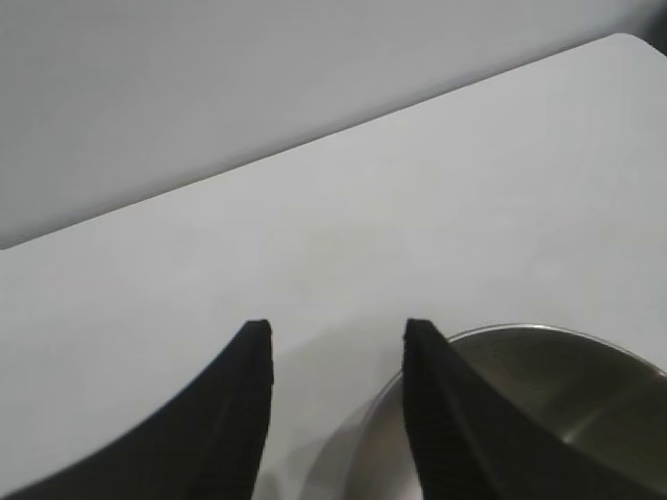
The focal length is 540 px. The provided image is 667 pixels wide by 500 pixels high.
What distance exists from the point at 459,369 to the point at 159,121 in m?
0.321

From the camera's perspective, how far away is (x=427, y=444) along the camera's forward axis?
0.333 feet

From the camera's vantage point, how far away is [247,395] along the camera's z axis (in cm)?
9.3

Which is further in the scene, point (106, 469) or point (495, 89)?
point (495, 89)

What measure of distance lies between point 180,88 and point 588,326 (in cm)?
31.9

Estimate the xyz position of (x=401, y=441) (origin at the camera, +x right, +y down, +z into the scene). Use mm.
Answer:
(31, 105, 276)

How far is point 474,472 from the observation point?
0.072m

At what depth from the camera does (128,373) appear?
332 mm

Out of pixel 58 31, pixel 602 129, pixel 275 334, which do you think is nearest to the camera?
pixel 58 31

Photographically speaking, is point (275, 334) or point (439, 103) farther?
point (439, 103)

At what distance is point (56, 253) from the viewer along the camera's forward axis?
1.229ft

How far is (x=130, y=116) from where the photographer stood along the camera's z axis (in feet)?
1.151

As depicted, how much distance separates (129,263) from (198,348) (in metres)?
0.084

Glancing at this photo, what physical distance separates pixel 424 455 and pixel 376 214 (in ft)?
1.109

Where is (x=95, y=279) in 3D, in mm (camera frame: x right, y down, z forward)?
(-166, 30, 367)

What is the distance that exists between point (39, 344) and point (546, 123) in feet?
1.441

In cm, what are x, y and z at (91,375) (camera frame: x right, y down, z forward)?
(-15.0, 8.4, 32.7)

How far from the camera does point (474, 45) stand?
49.6cm

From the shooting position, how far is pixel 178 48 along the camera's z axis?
1.099 feet

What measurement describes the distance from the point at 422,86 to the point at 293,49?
6.35 inches

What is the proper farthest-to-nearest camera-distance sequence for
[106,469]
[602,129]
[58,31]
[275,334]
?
[602,129] > [275,334] > [58,31] > [106,469]

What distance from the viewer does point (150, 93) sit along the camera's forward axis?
13.67 inches

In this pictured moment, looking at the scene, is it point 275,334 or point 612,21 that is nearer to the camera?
point 275,334
